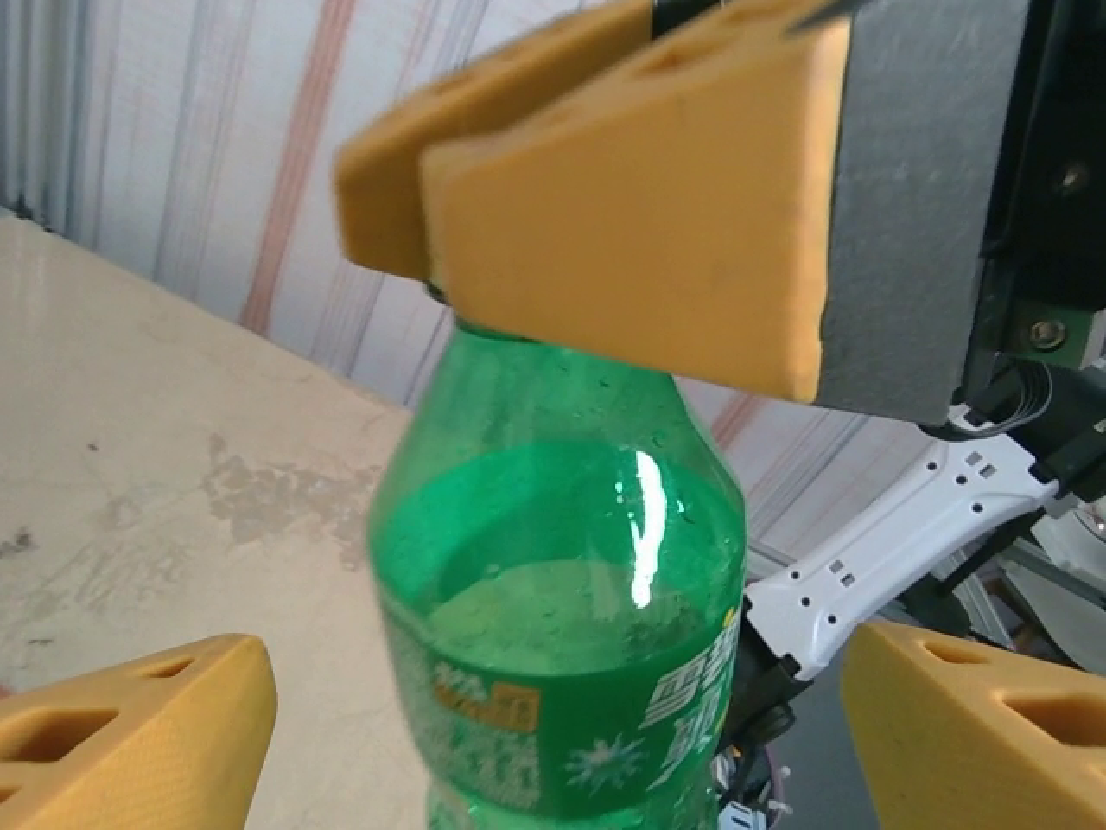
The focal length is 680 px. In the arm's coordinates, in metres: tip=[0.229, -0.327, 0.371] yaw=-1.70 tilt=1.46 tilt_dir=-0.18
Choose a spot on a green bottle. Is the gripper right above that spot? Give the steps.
Green bottle: pixel (562, 588)
Going straight down, the gripper lands at: (551, 656)
Offset right in the picture ≈ -0.002 m
Offset up in the picture ≈ 0.003 m
Picture right, in the arm's axes = (cos(yaw), sin(yaw)) = (cos(-1.70), sin(-1.70)) = (-0.129, -0.992)
Picture up, in the arm's axes = (-sin(yaw), cos(yaw)) = (0.992, -0.129)
Move = offset right · picture right + offset up · picture up = -0.002 · (-0.129, -0.992) + 0.003 · (0.992, -0.129) = (0.003, 0.002) m
New position = tip + move = (0.229, -0.327) + (0.003, 0.002) = (0.232, -0.325) m
Length of the move = √(0.003² + 0.002²) = 0.004 m
Lined up (within 0.02 m)? 0.004 < 0.02, so yes
